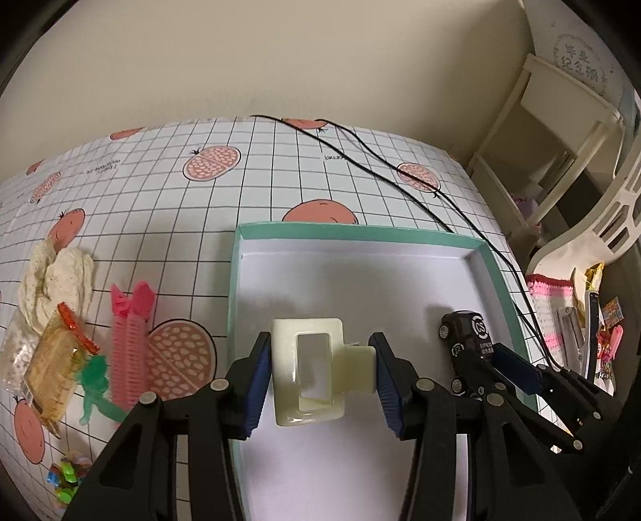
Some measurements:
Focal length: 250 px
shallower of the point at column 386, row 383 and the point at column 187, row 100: the point at column 386, row 383
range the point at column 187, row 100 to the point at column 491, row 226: 19.4in
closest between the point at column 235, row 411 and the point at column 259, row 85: the point at column 235, row 411
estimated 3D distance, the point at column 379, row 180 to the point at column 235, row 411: 10.6in
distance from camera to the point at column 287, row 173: 9.5in
